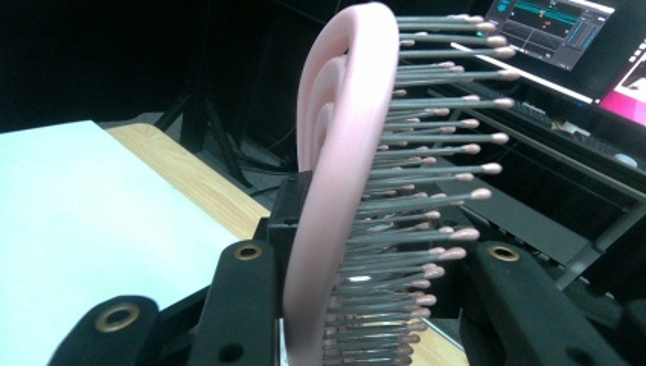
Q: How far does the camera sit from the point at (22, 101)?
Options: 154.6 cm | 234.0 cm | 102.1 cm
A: 102.1 cm
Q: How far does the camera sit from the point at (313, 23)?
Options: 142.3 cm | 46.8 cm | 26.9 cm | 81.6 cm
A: 142.3 cm
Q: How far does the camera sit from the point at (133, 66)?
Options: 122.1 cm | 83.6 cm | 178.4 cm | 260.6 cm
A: 122.1 cm
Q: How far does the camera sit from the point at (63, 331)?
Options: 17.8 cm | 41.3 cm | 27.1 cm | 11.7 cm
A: 27.1 cm
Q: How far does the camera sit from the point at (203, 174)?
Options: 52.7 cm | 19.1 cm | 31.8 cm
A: 52.7 cm
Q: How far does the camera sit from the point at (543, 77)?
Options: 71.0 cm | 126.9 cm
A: 126.9 cm
